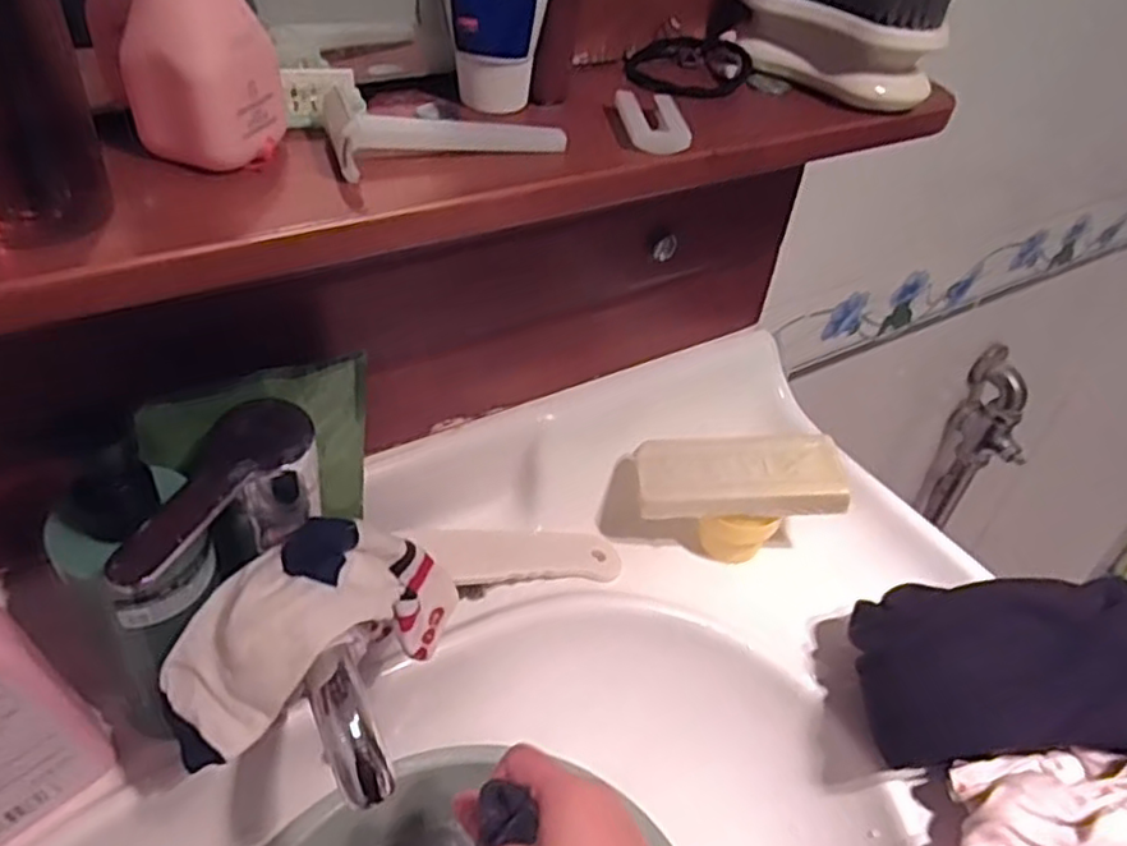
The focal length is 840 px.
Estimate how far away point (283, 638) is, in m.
0.35
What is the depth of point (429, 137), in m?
0.32
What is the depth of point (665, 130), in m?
0.37
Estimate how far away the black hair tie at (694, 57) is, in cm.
43.2
